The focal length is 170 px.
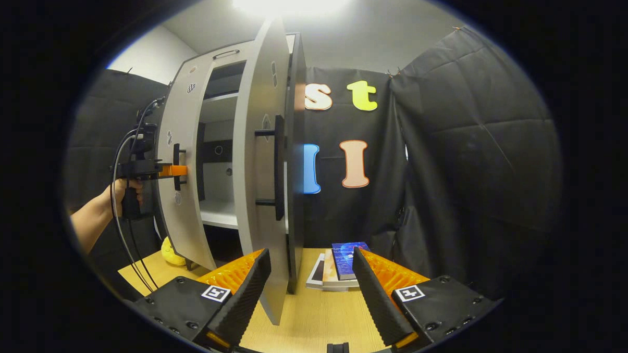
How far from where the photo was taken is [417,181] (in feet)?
2.62

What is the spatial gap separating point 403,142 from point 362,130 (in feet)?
0.87

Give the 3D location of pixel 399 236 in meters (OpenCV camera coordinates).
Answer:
(0.534, 0.417, 0.891)

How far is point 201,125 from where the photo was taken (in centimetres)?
68.3

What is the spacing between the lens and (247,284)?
79 mm

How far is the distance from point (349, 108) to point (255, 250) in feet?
3.35

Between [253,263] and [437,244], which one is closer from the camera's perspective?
[253,263]

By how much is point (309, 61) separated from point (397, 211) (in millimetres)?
1335

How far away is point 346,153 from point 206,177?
0.80m

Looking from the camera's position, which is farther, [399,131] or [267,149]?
[399,131]

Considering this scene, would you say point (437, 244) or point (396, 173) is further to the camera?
point (396, 173)

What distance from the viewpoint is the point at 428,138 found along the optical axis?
65.9cm

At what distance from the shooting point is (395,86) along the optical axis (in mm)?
847

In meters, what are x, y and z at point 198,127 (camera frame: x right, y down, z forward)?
(-0.575, -0.284, 0.661)

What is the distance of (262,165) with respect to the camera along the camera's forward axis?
0.23m

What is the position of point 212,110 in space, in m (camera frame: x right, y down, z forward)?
(-0.392, -0.293, 0.519)

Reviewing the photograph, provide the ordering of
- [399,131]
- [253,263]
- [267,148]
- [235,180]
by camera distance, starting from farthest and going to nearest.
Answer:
1. [399,131]
2. [267,148]
3. [235,180]
4. [253,263]

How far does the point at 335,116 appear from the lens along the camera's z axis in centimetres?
96.4

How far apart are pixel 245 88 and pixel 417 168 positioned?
34.88 inches

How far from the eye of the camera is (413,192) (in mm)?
844

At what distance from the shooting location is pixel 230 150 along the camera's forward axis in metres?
0.74

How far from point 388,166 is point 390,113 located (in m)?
0.39

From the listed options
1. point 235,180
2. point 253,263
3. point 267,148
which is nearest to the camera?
point 253,263
